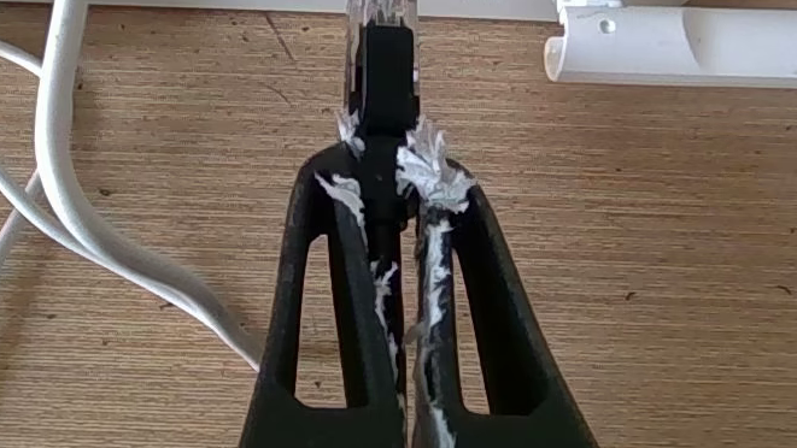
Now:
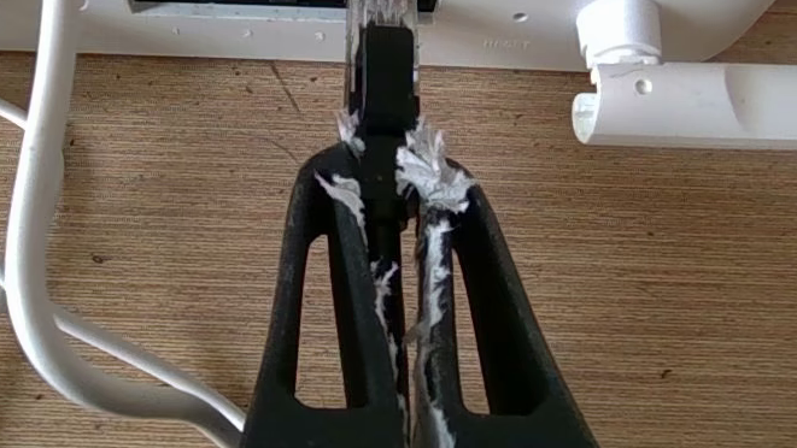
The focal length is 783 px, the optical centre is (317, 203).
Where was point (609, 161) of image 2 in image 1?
[580, 104]
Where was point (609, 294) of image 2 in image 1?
[579, 224]
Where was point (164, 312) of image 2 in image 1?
[166, 240]
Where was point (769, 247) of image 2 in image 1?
[728, 182]
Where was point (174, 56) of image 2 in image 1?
[175, 6]
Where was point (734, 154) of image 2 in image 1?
[698, 98]
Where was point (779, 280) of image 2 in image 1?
[736, 212]
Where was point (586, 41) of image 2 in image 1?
out of view
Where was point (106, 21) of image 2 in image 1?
out of view
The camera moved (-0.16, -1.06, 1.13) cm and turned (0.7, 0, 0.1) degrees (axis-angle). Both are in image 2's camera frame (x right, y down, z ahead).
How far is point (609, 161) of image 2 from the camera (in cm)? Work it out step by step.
Same point in image 1: (580, 104)
Lens distortion: small
Corrected for the turn = (580, 104) rotated by (-0.7, 0, -0.1) degrees = (579, 113)
Parallax in y = 113 − 161 = -48 px
Pixels from centre = 113 − 203 = -90 px
Depth = (focal length × move down − pixels from centre × move ahead) ÷ parallax = (783 × (-1.06) − (-90) × 1.13) ÷ (-48) = (-829.98 − (-101.7)) ÷ (-48) = -728.28 ÷ (-48) = 15.2 cm
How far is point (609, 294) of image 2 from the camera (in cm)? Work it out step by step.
Same point in image 1: (579, 224)
Lens distortion: small
Corrected for the turn = (579, 224) rotated by (-0.7, 0, -0.1) degrees = (579, 233)
Parallax in y = 233 − 294 = -61 px
Pixels from centre = 233 − 203 = 30 px
Depth = (focal length × move down − pixels from centre × move ahead) ÷ parallax = (783 × (-1.06) − 30 × 1.13) ÷ (-61) = (-829.98 − 33.9) ÷ (-61) = -863.88 ÷ (-61) = 14.2 cm
